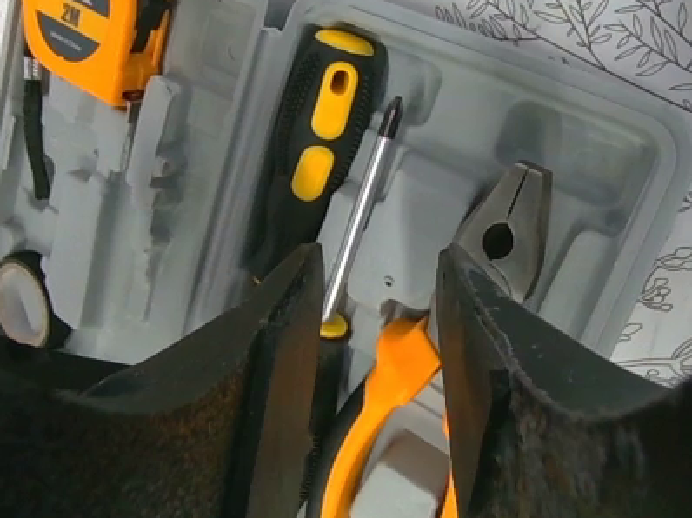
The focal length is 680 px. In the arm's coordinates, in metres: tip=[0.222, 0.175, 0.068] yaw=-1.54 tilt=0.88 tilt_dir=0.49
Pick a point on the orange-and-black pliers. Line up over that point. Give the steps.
Orange-and-black pliers: at (501, 233)
Where the gripper would land: (465, 224)
Offset right in the image ≈ 0.012 m
Offset up in the image ≈ -0.001 m
Image right, in the arm's axes = (cos(yaw), sin(yaw)) = (cos(-1.54), sin(-1.54)) = (0.031, -1.000)
Image up, in the arm's axes = (-sin(yaw), cos(yaw)) = (1.000, 0.031)
Move = offset right × image right + offset up × image up = 0.012 × (0.031, -1.000) + (-0.001) × (1.000, 0.031) = (-0.001, -0.012) m
Target = tip + move = (0.222, 0.175) + (-0.001, -0.012) = (0.221, 0.163) m
Length of the move = √((-0.001)² + (-0.012)²) = 0.012 m
Lined up before moving (within 0.02 m)? 0.012 < 0.02, so yes
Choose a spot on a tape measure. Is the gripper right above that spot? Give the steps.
Tape measure: at (94, 4)
Where the gripper would land: (465, 224)
Offset right in the image ≈ -0.135 m
Offset up in the image ≈ 0.069 m
Image right, in the arm's axes = (cos(yaw), sin(yaw)) = (cos(-1.54), sin(-1.54)) = (0.031, -1.000)
Image up, in the arm's axes = (-sin(yaw), cos(yaw)) = (1.000, 0.031)
Move = offset right × image right + offset up × image up = -0.135 × (0.031, -1.000) + 0.069 × (1.000, 0.031) = (0.065, 0.137) m
Target = tip + move = (0.222, 0.175) + (0.065, 0.137) = (0.287, 0.312) m
Length of the move = √(0.065² + 0.137²) = 0.152 m
Lined up (within 0.02 m)? 0.152 ≥ 0.02, so no
